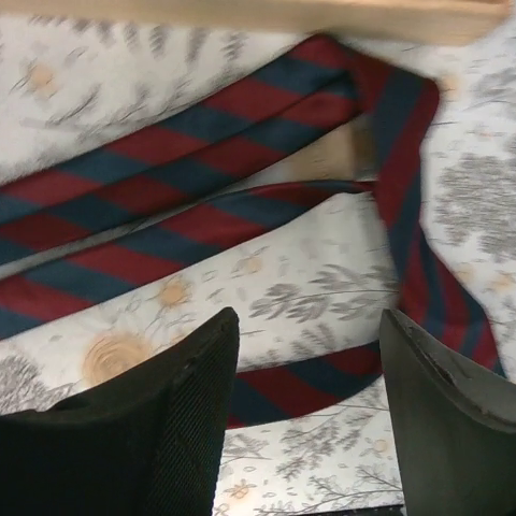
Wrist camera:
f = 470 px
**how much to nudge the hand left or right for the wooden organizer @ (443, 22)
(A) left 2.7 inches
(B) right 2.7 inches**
(B)

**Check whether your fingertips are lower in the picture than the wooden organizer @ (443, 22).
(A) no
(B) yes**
(B)

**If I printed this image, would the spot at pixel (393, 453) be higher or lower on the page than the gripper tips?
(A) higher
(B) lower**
(B)

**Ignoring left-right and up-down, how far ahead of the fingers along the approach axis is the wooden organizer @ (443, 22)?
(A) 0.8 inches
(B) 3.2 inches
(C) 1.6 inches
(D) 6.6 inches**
(D)

